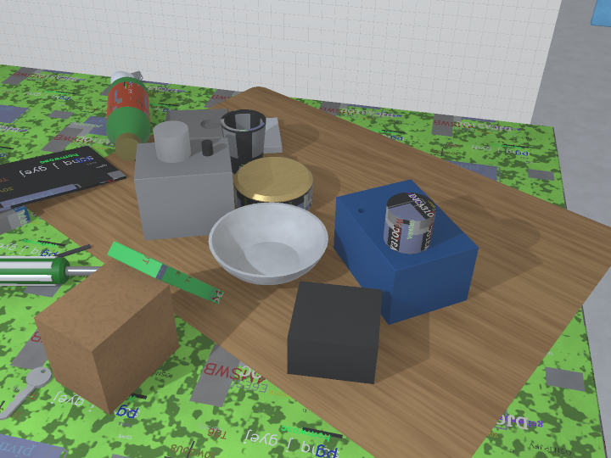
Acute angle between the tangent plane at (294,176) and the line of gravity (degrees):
90 degrees
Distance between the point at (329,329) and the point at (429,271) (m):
0.105 m
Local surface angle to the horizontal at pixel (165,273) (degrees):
90 degrees
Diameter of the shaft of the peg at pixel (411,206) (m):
0.041 m
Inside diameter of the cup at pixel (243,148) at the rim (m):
0.044 m
